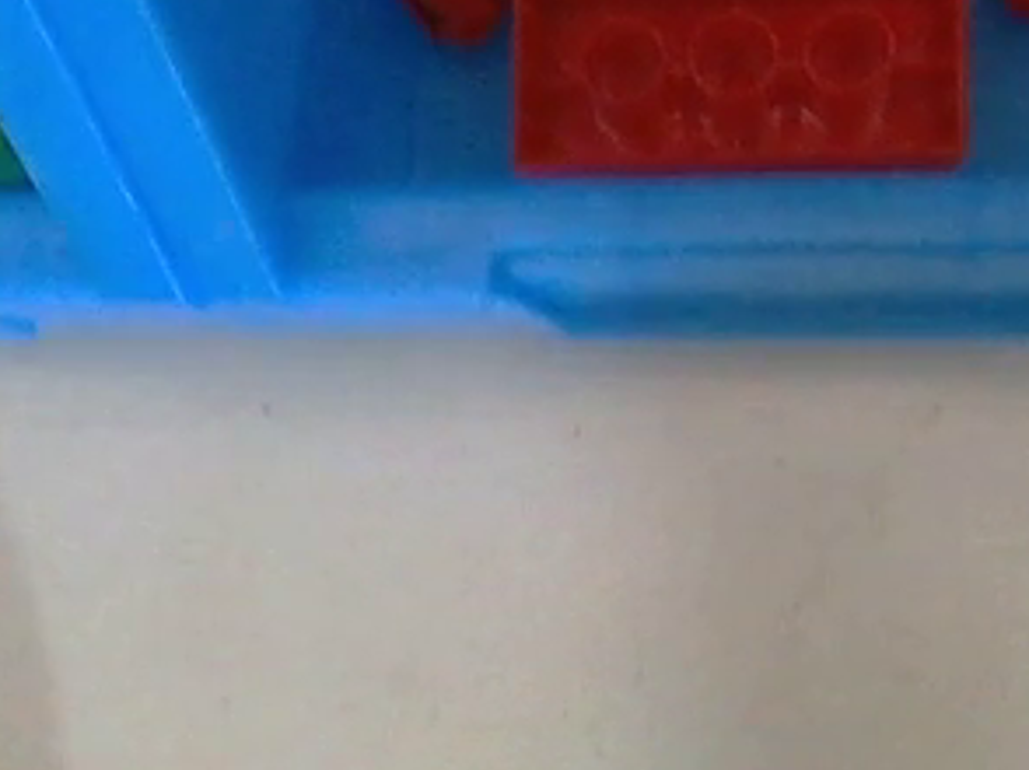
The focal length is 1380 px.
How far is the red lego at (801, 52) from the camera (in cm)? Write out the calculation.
Physical size ≈ 6.3 cm
Edges: (517, 58), (968, 49)
Size in pixels = √((968 − 517)² + (58 − 49)²) = 451 px
Depth = focal length × physical size / size in pixels = 1380 × 6.3 / 451 = 19.3 cm
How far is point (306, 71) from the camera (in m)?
0.179
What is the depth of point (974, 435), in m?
0.213
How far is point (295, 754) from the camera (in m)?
0.230
